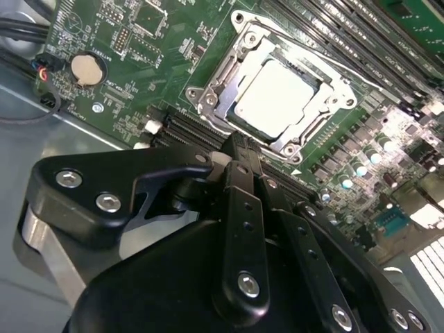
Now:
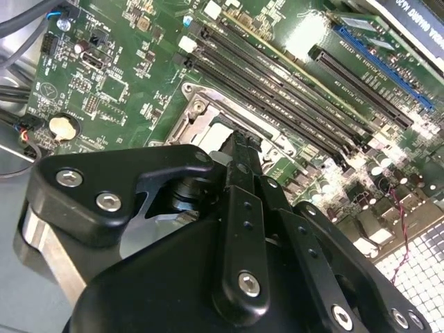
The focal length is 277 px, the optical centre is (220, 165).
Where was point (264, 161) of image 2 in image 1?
[320, 112]
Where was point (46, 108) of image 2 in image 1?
[67, 46]
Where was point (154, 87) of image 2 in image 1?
[198, 17]
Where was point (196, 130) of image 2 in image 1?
[246, 70]
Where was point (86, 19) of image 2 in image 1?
out of view
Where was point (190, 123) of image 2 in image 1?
[239, 61]
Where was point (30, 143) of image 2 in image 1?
[48, 87]
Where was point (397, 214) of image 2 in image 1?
out of view
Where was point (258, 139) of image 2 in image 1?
[315, 83]
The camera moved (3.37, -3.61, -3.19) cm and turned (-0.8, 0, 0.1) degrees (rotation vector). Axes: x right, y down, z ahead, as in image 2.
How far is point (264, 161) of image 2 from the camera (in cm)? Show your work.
In image 1: (320, 112)
Lens distortion: small
Without the rotation = (320, 112) rotated by (0.8, 0, -0.1) degrees = (320, 108)
Disparity in x = 320 - 264 = 56 px
Pixels from centre = 320 - 220 = 100 px
Depth = (focal length * move right - pixels from centre * move ahead) / disparity = (277 * 3.37 - 100 * (-3.19)) / 56 = (933.49 - (-319)) / 56 = 1252.49 / 56 = 22.4 cm
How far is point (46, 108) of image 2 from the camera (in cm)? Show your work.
In image 1: (67, 46)
Lens distortion: small
Without the rotation = (67, 46) rotated by (0.8, 0, -0.1) degrees = (66, 42)
Disparity in y = 42 - 108 = -66 px
Pixels from centre = 42 - 165 = -123 px
Depth = (focal length * move down - pixels from centre * move ahead) / disparity = (277 * (-3.61) - (-123) * (-3.19)) / (-66) = (-999.97 - 392.37) / (-66) = -1392.34 / (-66) = 21.1 cm
